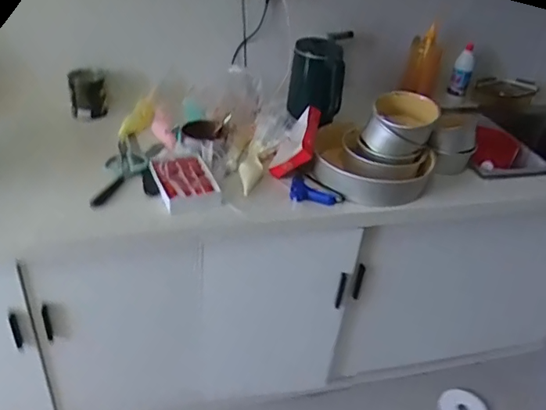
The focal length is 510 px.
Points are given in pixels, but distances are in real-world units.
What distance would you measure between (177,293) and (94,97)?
0.585 metres

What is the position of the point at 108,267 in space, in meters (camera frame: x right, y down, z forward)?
(-0.424, 0.160, 1.322)

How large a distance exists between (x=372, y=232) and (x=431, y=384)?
2.730ft

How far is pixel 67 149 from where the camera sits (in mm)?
1653

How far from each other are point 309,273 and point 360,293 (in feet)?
0.885

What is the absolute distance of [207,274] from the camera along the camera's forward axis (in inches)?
53.24

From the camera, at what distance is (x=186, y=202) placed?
116.4 cm

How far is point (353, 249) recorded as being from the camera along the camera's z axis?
4.273 feet

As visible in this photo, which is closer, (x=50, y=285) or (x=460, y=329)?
(x=50, y=285)

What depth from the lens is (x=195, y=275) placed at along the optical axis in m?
1.358

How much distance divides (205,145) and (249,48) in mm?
355

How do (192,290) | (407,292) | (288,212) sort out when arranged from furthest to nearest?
(407,292) → (192,290) → (288,212)

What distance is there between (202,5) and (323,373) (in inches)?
47.40

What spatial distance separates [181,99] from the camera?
148.1 cm

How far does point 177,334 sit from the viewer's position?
4.813 feet

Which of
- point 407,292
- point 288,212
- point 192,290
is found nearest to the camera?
point 288,212

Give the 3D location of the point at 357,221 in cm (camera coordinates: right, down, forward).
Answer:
(20.2, 4.0, 123.2)

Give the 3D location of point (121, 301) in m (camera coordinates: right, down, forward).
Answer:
(-0.409, 0.261, 1.387)

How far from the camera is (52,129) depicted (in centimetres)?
164.5

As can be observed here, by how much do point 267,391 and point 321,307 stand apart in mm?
414

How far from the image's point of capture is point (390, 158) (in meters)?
1.314

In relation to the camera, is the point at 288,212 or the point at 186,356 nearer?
the point at 288,212

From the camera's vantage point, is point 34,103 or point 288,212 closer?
point 288,212
